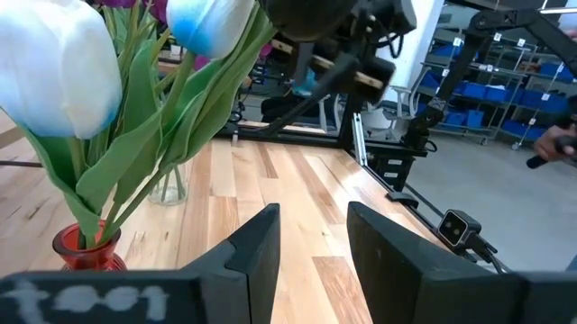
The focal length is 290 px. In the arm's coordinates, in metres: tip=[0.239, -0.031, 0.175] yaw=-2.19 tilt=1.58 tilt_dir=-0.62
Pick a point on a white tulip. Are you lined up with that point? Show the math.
White tulip: at (207, 22)
Where the gripper would land if lowered straight down: below the picture
Gap right in the picture ~ -0.051 m
Gap up in the picture ~ 0.019 m
Picture right, in the arm's axes = (cos(yaw), sin(yaw)) = (cos(-2.19), sin(-2.19)) = (-0.580, -0.814)
Picture up, in the arm's axes = (-sin(yaw), cos(yaw)) = (0.814, -0.580)
Move = gap right * picture right + gap up * picture up = -0.051 * (-0.580, -0.814) + 0.019 * (0.814, -0.580) = (0.045, 0.030) m
Goal = tip + move = (0.239, -0.031) + (0.045, 0.030) = (0.284, -0.001) m
Distance to move = sqrt(0.045**2 + 0.030**2) = 0.054 m
Lined up (within 0.02 m)? 0.054 >= 0.02, so no
